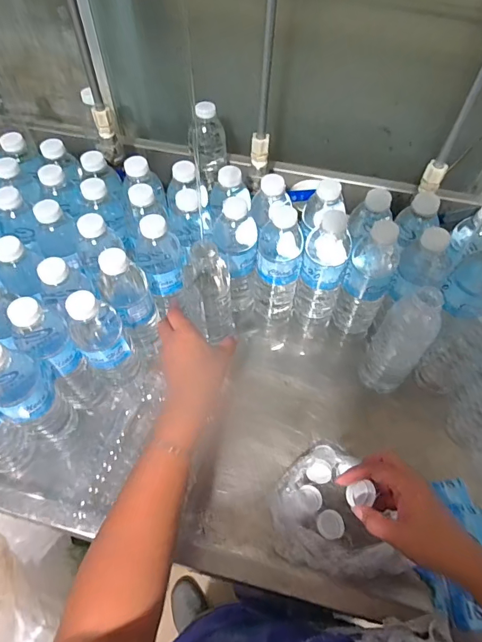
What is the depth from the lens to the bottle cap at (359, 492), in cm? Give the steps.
Opposite edges: (345, 494), (377, 494)
Actual span parallel to the image plane ≈ 3.3 cm
Span in the image = 377 − 345 = 32 px
Focal length ≈ 410 px
Depth = focal length × actual span / span in the image = 410 × 3.3 / 32 = 42.3 cm
